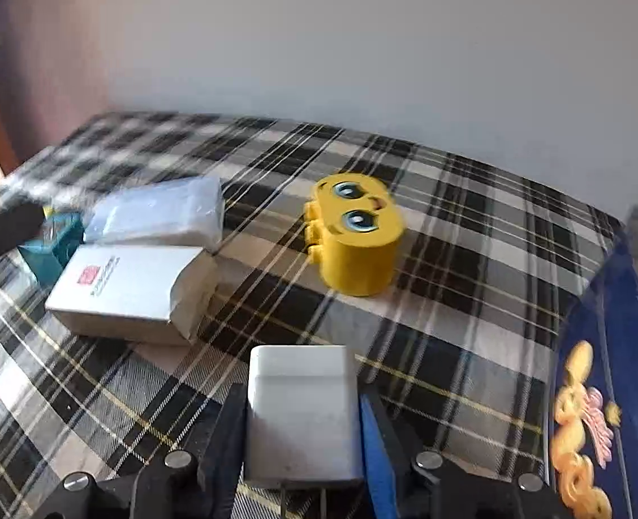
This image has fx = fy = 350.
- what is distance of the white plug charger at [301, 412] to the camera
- Roughly 10.0 centimeters
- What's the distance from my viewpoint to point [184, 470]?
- Roughly 6.5 centimeters
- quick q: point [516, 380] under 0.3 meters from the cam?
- Yes
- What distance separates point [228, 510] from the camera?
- Roughly 6.6 centimeters
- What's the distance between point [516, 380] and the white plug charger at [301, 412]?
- Roughly 9.8 centimeters
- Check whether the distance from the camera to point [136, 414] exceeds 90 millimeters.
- Yes
